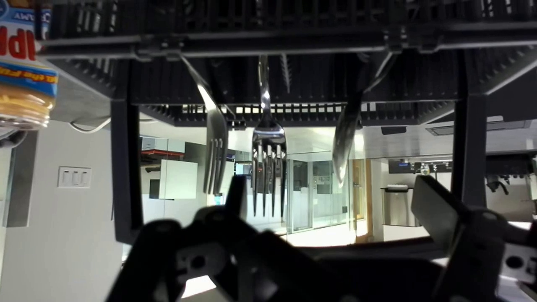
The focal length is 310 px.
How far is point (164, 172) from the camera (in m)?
4.816
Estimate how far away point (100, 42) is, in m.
0.130
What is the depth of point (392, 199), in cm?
314.2
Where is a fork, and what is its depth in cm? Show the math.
Pixel: (269, 146)
Opposite edges: (252, 135), (285, 136)
Apparent size = sqrt((285 - 252)**2 + (136 - 135)**2) = 33 px
Physical size ~ 2.2 cm
Distance = focal length * physical size / apparent size = 310 * 2.2 / 33 = 20.7 cm
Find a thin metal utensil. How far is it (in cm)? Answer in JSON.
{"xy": [379, 63], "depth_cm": 16.4}
